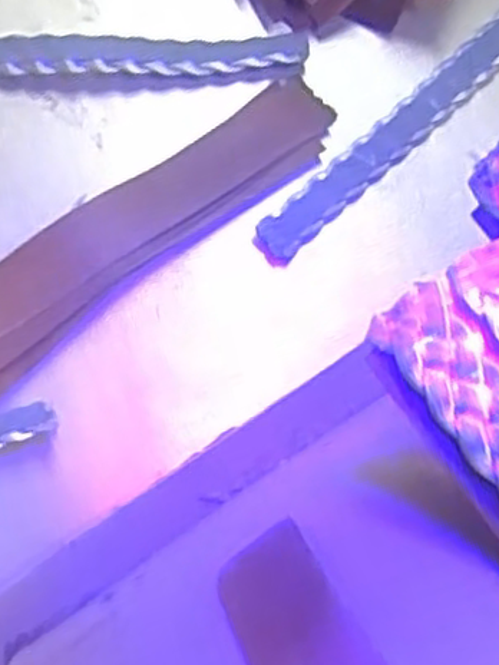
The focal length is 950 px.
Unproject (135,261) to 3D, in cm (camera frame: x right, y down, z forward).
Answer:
(-3.4, -2.1, 27.7)

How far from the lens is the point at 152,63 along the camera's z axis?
29.3cm

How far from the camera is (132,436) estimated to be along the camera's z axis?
10.78 inches

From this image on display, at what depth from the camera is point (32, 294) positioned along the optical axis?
0.270 meters

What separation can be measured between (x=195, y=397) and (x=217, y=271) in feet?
0.127

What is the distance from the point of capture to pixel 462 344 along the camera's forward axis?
0.162 meters

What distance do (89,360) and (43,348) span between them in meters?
0.014

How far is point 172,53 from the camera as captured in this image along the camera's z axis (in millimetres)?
297

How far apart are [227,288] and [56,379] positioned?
5.8 cm

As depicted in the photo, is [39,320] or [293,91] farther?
[293,91]

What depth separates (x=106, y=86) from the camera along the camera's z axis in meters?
0.296

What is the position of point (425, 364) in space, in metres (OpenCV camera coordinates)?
(0.029, 0.006, 0.164)

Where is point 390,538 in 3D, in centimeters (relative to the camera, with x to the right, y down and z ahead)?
(2.5, 3.8, 17.4)

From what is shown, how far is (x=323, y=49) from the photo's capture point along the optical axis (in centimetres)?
30.8

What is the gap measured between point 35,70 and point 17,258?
6.2cm

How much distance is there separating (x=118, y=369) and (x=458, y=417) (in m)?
0.137

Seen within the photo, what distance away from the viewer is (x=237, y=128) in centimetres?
29.3

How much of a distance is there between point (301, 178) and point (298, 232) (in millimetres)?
18

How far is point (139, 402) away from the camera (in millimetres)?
276
